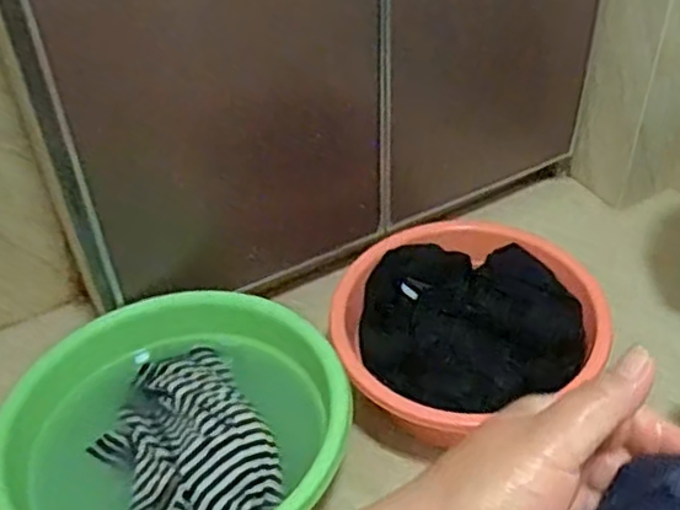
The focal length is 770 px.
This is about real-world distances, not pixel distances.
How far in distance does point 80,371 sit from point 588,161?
2.735ft

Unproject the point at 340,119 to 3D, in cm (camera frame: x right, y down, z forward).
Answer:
(0.3, -17.5, 100.2)

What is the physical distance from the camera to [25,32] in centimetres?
76.1

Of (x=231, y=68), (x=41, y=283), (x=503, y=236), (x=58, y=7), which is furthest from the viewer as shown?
(x=41, y=283)

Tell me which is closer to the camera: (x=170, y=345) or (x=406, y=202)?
(x=170, y=345)

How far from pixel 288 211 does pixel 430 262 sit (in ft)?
0.663

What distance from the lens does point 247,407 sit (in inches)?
35.64

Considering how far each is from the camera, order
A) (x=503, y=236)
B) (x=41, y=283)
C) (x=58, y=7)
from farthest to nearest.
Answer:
(x=41, y=283) → (x=503, y=236) → (x=58, y=7)

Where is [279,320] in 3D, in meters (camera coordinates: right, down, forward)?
(-0.068, 0.078, 0.928)

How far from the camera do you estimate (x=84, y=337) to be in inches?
37.34

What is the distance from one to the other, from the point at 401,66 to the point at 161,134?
30.8 cm

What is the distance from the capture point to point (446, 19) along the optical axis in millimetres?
991

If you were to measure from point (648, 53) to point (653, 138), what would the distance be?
0.507ft

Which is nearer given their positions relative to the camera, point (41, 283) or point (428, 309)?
point (428, 309)

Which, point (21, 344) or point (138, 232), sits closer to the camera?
point (138, 232)

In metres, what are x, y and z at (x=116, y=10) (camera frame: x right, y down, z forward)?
(-0.220, -0.245, 0.806)

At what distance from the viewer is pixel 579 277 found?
97.1 cm

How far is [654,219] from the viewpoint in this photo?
120.2 centimetres

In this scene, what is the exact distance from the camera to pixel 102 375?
3.058ft

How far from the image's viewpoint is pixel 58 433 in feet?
2.932

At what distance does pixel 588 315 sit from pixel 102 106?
0.614 meters

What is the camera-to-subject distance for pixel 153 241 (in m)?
0.964

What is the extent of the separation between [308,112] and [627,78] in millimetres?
489
